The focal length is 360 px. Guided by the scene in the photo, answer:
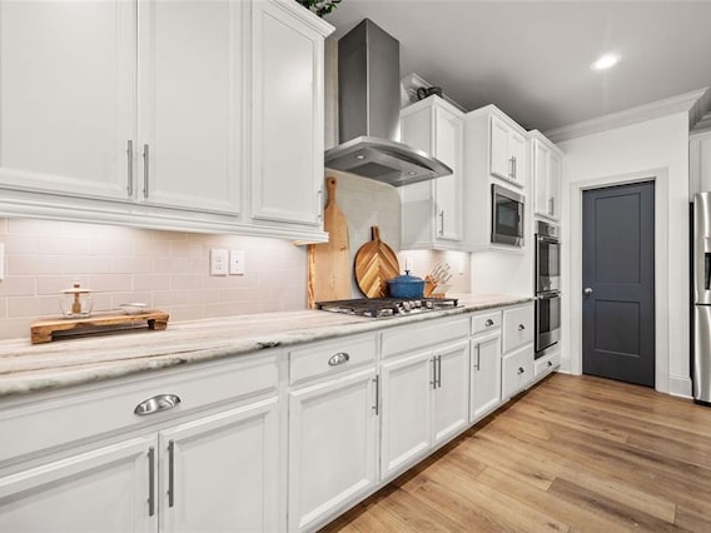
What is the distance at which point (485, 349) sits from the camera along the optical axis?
2.49m

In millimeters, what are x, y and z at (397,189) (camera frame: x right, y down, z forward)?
(328, -607, 2820)

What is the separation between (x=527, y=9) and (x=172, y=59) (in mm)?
2083

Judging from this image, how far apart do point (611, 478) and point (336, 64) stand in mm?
2990

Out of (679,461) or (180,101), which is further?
(679,461)

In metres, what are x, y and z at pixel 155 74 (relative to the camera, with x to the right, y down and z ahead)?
(-0.72, -0.69, 1.28)

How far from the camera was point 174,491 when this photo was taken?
1.05m

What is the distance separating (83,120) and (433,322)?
1756mm

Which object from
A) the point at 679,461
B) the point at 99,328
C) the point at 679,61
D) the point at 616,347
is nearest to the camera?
the point at 99,328

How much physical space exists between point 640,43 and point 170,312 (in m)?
3.44

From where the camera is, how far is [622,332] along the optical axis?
368cm

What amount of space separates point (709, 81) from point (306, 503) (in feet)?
14.1

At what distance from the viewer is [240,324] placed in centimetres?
154

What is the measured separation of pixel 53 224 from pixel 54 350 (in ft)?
1.79

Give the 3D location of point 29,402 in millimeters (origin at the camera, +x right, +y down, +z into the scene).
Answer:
(-756, 315, 812)

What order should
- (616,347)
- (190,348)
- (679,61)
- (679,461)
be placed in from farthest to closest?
(616,347)
(679,61)
(679,461)
(190,348)

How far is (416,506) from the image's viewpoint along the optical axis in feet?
5.70

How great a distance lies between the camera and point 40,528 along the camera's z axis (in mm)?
849

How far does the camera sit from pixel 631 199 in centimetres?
363

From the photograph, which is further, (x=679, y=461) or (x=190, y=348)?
(x=679, y=461)

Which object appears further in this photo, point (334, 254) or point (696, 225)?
point (696, 225)

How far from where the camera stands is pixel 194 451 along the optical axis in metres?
1.09

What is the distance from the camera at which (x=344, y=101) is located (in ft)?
7.67
